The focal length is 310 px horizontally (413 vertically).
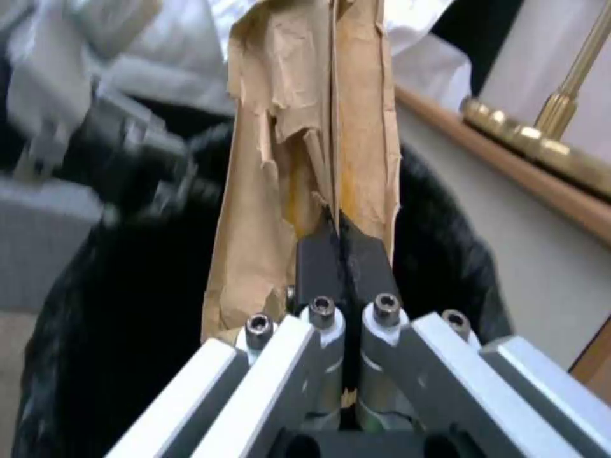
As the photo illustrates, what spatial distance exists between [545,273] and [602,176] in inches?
5.15

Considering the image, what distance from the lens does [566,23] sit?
0.59 metres

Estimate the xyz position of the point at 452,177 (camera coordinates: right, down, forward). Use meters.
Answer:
(0.188, -0.051, 0.393)

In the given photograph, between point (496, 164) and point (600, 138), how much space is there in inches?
14.44

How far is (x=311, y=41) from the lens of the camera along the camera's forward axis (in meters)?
0.14

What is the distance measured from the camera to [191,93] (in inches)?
17.51

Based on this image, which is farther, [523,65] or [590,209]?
[523,65]

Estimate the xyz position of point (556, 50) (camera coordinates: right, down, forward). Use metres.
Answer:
(0.495, -0.267, 0.602)

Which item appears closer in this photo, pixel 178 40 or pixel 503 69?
pixel 178 40

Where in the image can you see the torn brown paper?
[306,127]

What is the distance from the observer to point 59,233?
436 mm

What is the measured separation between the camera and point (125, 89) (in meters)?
0.42

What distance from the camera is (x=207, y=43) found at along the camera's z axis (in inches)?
16.29

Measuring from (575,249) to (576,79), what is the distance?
0.24 meters

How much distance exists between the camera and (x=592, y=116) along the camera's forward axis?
547mm

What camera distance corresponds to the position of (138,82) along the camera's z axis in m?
0.42

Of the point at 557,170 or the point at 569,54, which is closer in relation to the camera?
the point at 557,170

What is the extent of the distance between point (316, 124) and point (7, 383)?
53.7 cm
